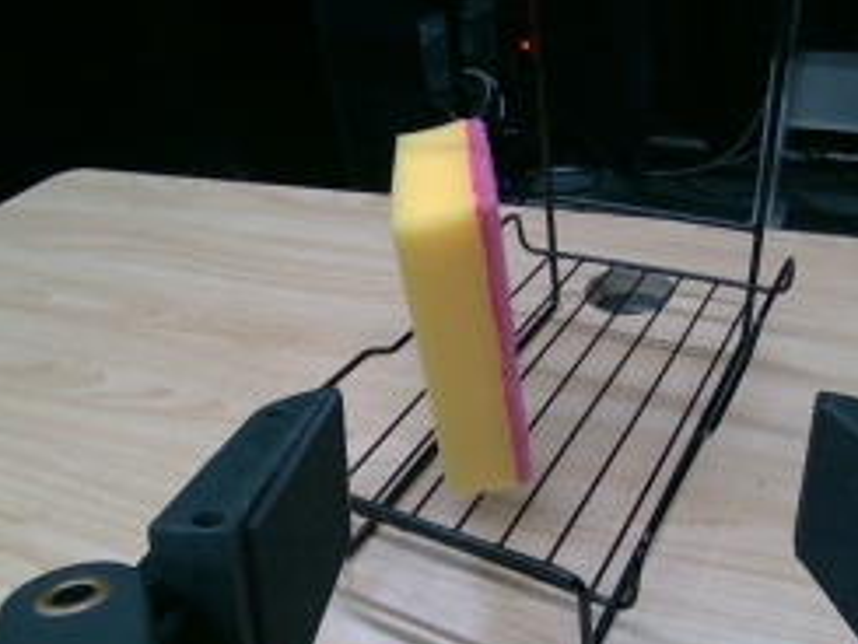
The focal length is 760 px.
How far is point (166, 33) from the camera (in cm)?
128.0
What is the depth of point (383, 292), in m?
0.46
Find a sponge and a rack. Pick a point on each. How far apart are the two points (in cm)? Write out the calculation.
Sponge: at (446, 201), depth ≈ 20.8 cm
Rack: at (635, 334), depth ≈ 39.6 cm
Difference across the image ≈ 8.3 cm
Depth difference = 39.6 - 20.8 = 18.8 cm
Total distance = √(difference across the image² + depth difference²) = √(8.3² + 18.8²) = 20.6 cm
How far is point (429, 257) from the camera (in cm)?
21.0
